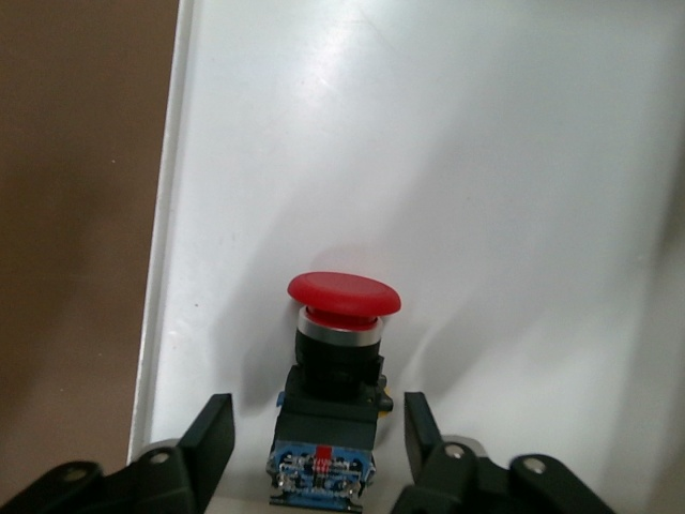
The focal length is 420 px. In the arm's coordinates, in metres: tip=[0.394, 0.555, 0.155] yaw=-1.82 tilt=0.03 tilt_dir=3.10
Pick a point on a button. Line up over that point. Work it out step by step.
Button: at (333, 365)
Where the gripper would land: (317, 409)
Offset right in the image ≈ 0.007 m
Offset up in the image ≈ 0.030 m
Image right, in the arm's axes = (cos(yaw), sin(yaw)) = (cos(-1.82), sin(-1.82)) = (-0.247, -0.969)
Image up, in the arm's axes = (-sin(yaw), cos(yaw)) = (0.969, -0.247)
Move = offset right × image right + offset up × image up = 0.007 × (-0.247, -0.969) + 0.030 × (0.969, -0.247) = (0.027, -0.014) m
Goal = tip + move = (0.394, 0.555) + (0.027, -0.014) = (0.421, 0.541) m
Length of the move = √(0.027² + (-0.014)²) = 0.030 m
Lined up already (within 0.02 m)? 0.030 ≥ 0.02, so no
